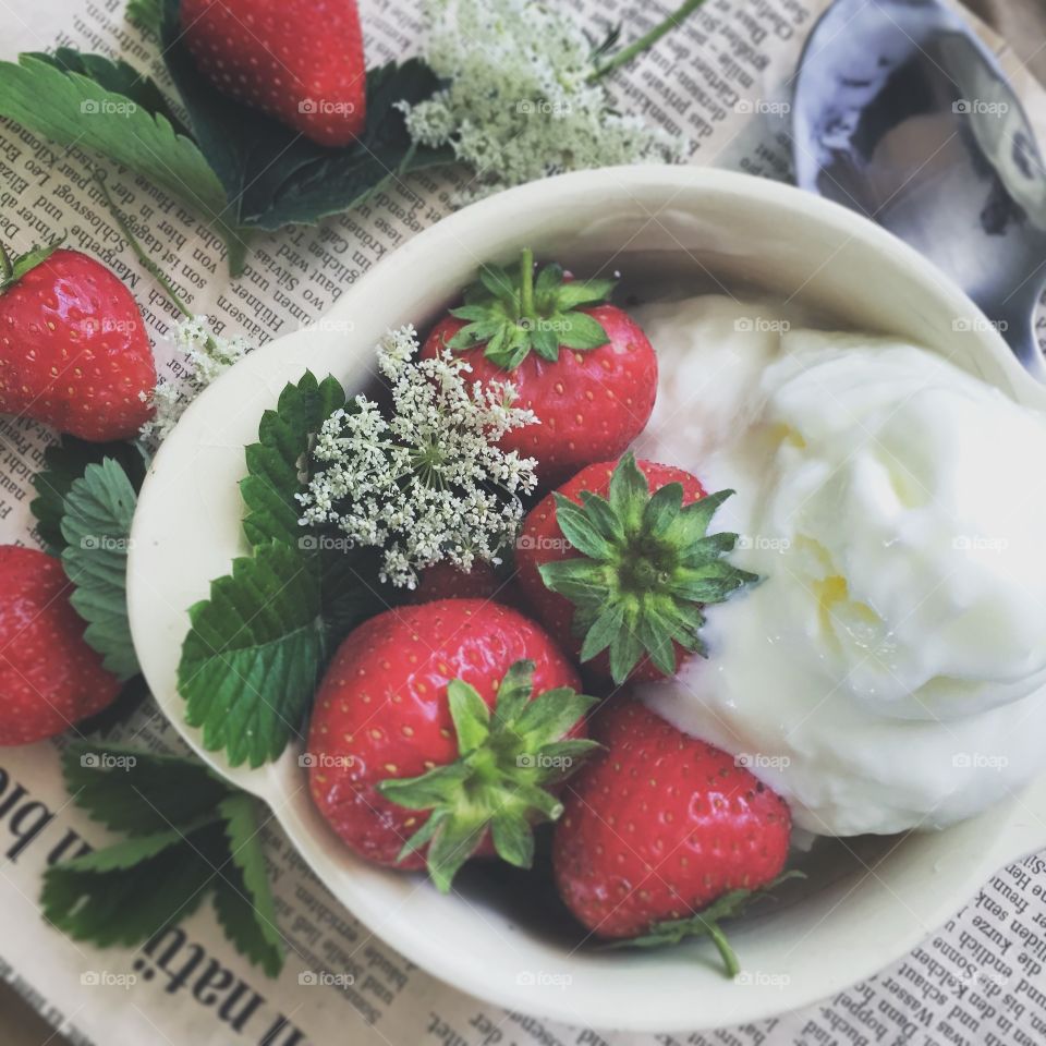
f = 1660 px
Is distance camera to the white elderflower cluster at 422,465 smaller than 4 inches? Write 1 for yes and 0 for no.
0
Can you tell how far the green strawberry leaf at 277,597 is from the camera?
About 8 inches.
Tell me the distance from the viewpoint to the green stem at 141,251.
About 10 inches.
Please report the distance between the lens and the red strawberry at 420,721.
About 8 inches.
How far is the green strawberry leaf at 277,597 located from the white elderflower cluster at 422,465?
About 1 inch.
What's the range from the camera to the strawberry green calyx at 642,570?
About 8 inches.
